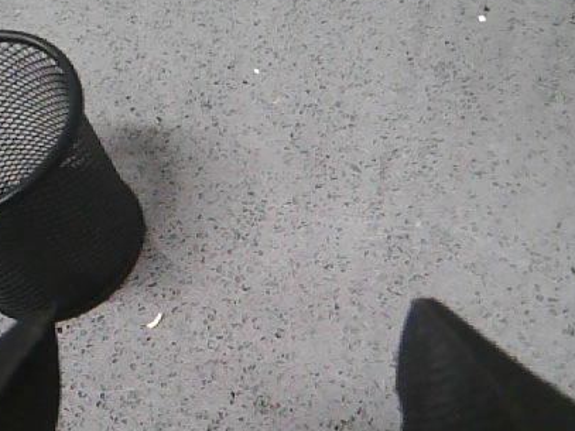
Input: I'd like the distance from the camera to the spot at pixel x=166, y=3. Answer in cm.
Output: Close to 40.0 cm.
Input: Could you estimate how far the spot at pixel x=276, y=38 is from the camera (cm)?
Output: I'd estimate 37.7 cm.
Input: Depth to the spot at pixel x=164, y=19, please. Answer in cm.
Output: I'd estimate 39.3 cm.
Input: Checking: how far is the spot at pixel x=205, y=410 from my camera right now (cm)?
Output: About 28.1 cm from the camera.
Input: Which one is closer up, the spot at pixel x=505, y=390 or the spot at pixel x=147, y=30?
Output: Closer: the spot at pixel x=505, y=390
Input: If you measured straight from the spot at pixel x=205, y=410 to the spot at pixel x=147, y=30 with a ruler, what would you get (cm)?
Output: It's about 22.0 cm.
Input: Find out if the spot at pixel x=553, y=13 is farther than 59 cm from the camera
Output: no
